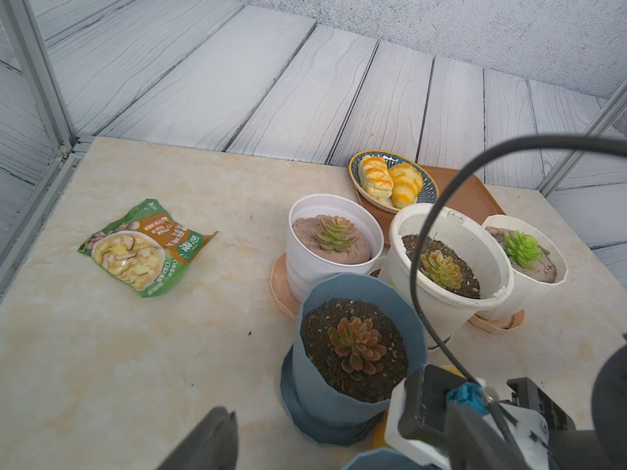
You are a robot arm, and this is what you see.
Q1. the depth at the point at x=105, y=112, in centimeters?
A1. approximately 58.7 centimeters

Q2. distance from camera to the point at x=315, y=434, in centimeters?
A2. approximately 33.1 centimeters

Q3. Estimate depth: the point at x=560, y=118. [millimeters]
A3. approximately 756 millimeters

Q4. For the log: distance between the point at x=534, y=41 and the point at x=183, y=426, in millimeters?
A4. approximately 871 millimeters

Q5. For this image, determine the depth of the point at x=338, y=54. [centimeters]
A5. approximately 58.3 centimeters

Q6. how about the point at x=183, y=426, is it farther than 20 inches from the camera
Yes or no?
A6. no

